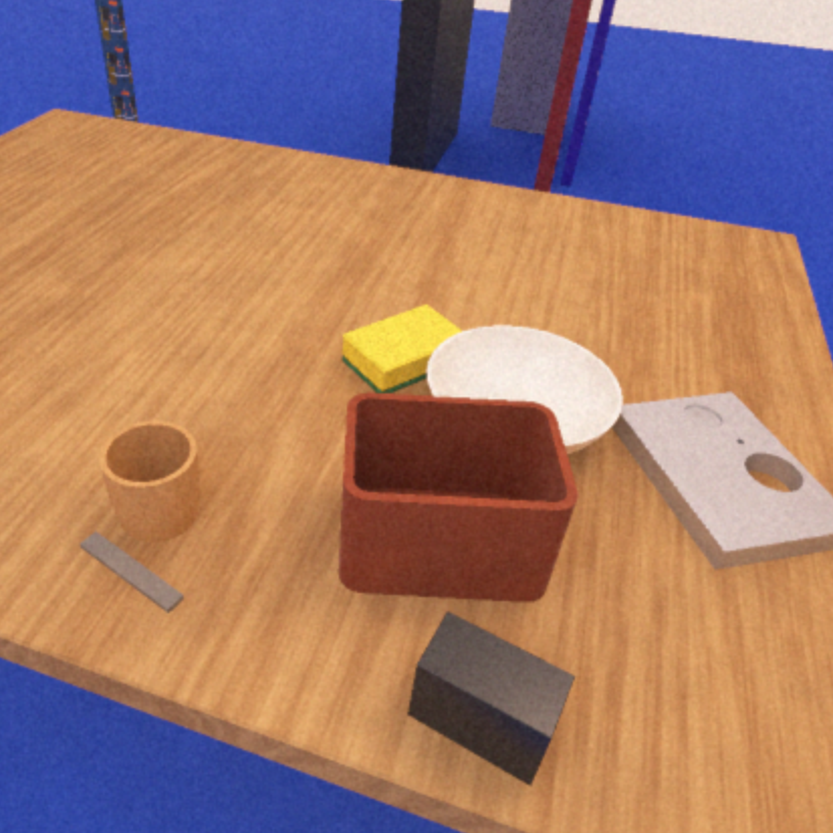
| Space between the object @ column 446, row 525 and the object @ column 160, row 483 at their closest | 95 millimetres |
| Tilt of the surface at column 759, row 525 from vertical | 90 deg |
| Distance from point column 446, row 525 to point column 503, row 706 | 101 millimetres |
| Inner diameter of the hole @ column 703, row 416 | 29 millimetres |
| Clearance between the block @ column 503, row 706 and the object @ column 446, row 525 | 44 millimetres |
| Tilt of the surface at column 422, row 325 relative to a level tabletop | 0 deg |
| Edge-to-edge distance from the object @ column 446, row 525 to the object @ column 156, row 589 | 97 millimetres |
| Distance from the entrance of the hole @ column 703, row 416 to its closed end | 4 millimetres |
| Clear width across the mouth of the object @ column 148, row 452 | 53 millimetres |
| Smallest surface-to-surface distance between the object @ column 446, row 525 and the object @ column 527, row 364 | 6 millimetres |
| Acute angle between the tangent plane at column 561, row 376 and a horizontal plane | 46 deg |
